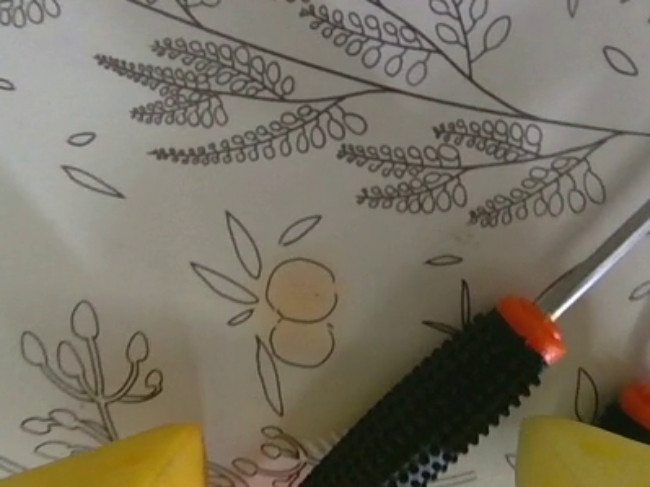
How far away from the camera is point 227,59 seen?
0.09 metres

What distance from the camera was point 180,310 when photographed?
9.5cm

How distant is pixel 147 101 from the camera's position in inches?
3.41

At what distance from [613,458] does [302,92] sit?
61 millimetres

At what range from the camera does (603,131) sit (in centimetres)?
8.6

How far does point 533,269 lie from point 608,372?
0.069 feet

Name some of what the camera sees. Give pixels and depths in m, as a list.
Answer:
- flowered table (149, 235): 0.092 m

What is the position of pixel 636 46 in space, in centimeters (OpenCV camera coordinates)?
(4.2, -2.7, 8.2)

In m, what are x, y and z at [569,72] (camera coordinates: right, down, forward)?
(0.033, -0.023, 0.084)

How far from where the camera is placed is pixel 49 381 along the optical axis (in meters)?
0.10

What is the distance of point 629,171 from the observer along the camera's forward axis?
87 millimetres

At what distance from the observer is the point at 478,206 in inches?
3.52

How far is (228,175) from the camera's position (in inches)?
3.51

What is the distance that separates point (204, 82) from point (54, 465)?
5.2cm

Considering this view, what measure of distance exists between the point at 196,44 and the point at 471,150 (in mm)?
40
